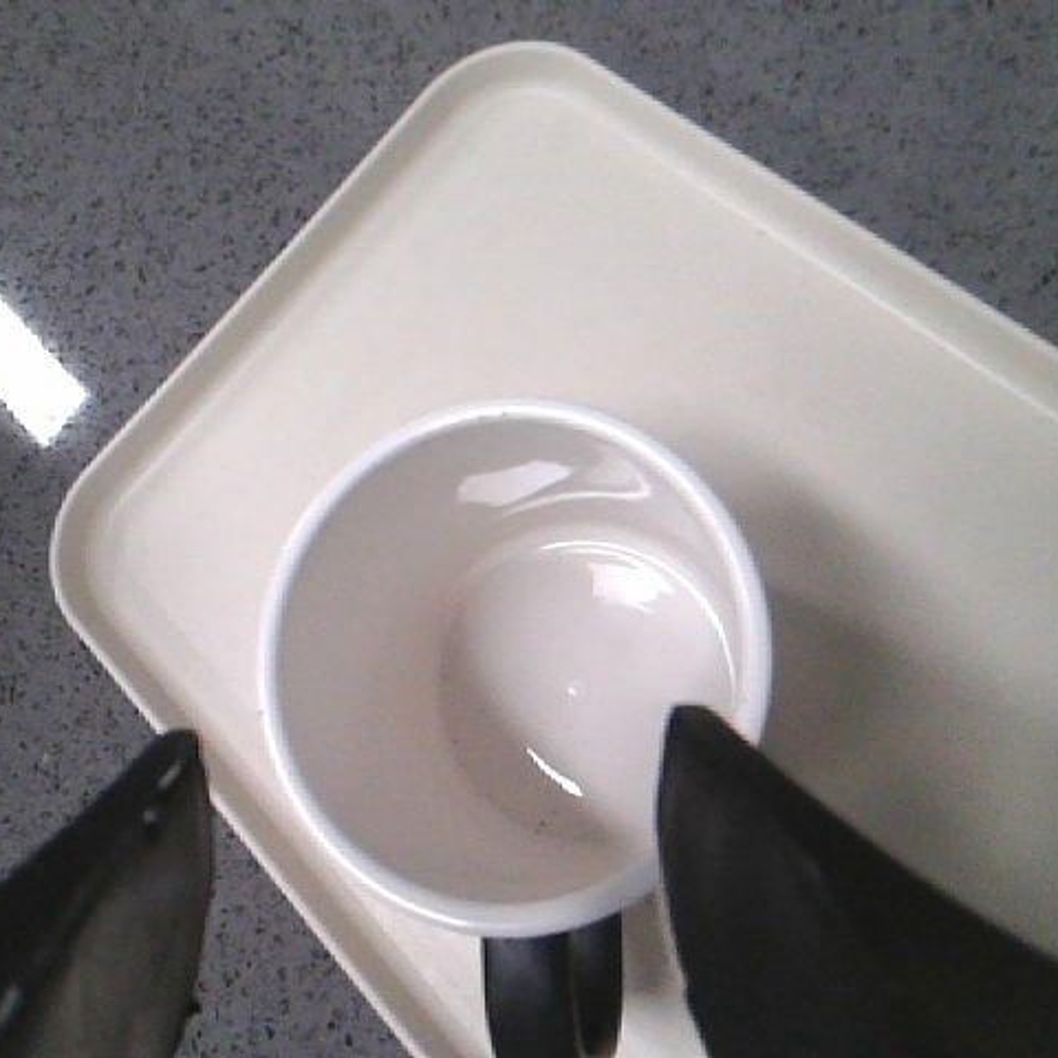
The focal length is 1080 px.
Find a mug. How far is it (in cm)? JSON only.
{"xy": [503, 596], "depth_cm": 28.7}
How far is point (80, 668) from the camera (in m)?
0.326
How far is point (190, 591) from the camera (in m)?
0.319
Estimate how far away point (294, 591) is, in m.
0.214
